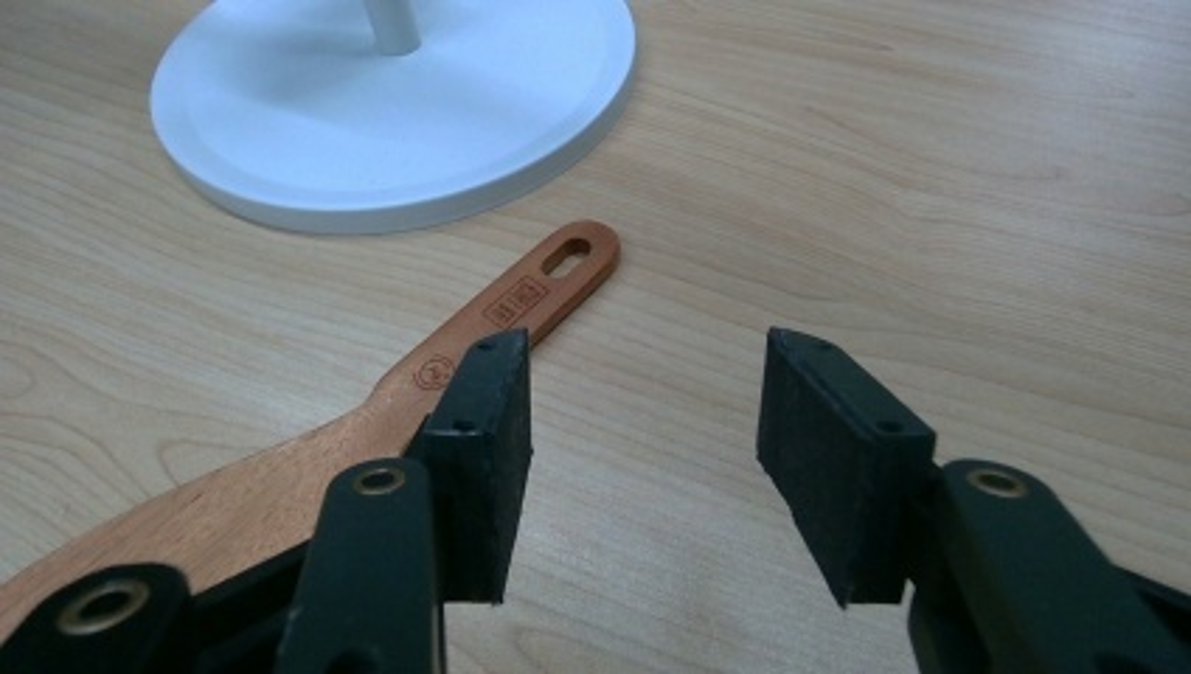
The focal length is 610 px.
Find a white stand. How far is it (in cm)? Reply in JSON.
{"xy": [344, 124], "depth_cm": 23.9}
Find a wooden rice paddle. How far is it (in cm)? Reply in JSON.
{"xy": [217, 526], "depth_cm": 15.5}
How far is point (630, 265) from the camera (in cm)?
20.8
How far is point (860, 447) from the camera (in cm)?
7.2
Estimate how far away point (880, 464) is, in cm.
7.0
